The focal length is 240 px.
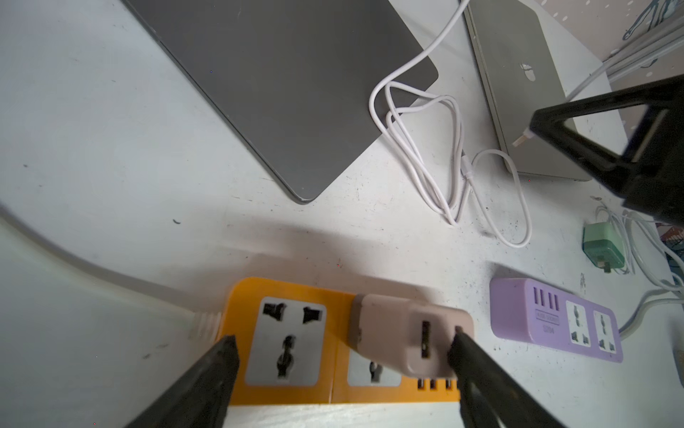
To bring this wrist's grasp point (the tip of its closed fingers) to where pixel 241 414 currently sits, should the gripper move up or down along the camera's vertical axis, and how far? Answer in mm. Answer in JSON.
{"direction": "down", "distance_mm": 47}

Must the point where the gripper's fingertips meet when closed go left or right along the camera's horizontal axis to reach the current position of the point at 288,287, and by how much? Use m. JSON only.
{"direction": "left", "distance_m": 0.026}

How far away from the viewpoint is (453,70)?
285 millimetres

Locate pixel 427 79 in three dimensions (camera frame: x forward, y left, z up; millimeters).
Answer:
(242, -88, 123)

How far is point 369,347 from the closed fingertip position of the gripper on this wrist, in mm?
18

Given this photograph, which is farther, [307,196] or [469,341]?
[307,196]

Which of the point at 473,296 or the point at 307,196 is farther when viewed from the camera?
the point at 473,296

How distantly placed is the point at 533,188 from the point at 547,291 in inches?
5.67

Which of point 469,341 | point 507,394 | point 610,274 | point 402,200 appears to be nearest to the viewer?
point 507,394

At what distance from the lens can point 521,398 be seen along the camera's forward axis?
0.208 ft

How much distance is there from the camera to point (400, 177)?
208 mm

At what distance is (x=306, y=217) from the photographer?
6.35 inches

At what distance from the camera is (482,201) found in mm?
246

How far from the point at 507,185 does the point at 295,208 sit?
25.5 centimetres

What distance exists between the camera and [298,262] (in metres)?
0.152

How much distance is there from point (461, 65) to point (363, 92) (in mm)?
182

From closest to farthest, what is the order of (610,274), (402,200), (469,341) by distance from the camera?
1. (469,341)
2. (402,200)
3. (610,274)

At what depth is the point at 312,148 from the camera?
164 millimetres

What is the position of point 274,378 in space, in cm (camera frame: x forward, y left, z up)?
(10.6, 2.9, -7.0)

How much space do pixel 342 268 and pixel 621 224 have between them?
52.3 cm

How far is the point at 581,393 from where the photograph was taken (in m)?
0.248

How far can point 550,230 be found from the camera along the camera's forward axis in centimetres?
29.9

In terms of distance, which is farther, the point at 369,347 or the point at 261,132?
the point at 261,132

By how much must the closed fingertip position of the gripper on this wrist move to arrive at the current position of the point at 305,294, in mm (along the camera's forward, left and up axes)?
(25, 18, 11)

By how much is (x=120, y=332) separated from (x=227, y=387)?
0.205ft

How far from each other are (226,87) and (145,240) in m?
0.093

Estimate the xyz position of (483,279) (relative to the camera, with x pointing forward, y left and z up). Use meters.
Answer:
(0.224, -0.134, -0.061)
